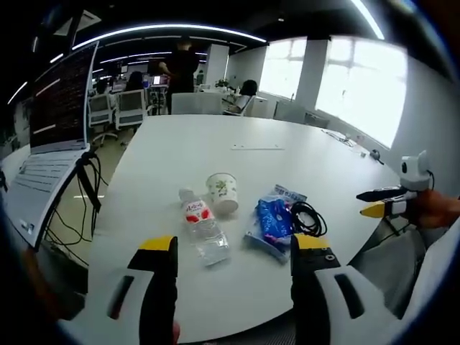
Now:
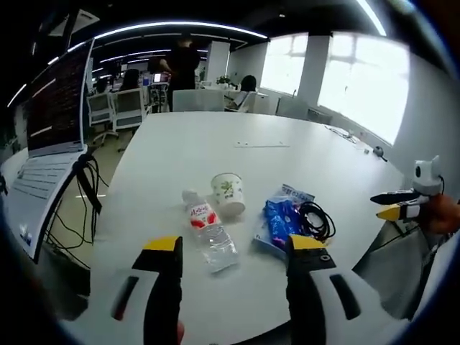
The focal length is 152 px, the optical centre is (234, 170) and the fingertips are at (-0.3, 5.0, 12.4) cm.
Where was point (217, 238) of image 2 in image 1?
[210, 232]
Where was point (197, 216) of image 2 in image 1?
[192, 212]
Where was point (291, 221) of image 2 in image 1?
[283, 220]
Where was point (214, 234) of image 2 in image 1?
[207, 228]
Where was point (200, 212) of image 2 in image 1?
[195, 208]
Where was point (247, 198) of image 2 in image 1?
[241, 197]
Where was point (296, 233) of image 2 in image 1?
[289, 231]
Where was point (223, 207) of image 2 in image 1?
[217, 205]
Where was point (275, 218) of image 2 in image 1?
[267, 216]
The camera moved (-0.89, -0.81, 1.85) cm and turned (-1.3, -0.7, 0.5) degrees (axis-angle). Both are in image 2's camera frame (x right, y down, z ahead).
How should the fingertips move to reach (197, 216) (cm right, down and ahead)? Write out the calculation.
In image 1: (192, 212)
Lens distortion: small
Corrected for the turn = (192, 212) rotated by (1.3, 0.7, -0.5) degrees = (195, 209)
Parallax in y = 209 - 216 = -7 px, too small to triangulate
Depth by eye ~ 24.7 cm
Right of the camera ~ -6.4 cm
Down from the camera ~ 7.9 cm
From the fingertips = (right, down, depth) - fingertips = (-6.4, 7.9, 24.7) - (-0.3, 5.0, 12.4) = (-6.1, 2.9, 12.3) cm
Between the fingers? no
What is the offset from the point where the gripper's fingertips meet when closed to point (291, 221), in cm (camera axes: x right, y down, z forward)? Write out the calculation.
In image 1: (283, 220)
Lens distortion: small
Corrected for the turn = (283, 220) rotated by (1.3, 0.7, -0.5) degrees = (285, 216)
Parallax in x = 285 - 291 = -6 px, too small to triangulate
Depth by eye ~ 30.6 cm
Right of the camera ~ 12.6 cm
Down from the camera ~ 11.2 cm
From the fingertips = (right, down, depth) - fingertips = (12.6, 11.2, 30.6) - (-0.3, 5.0, 12.4) = (12.9, 6.2, 18.2) cm
Between the fingers? no
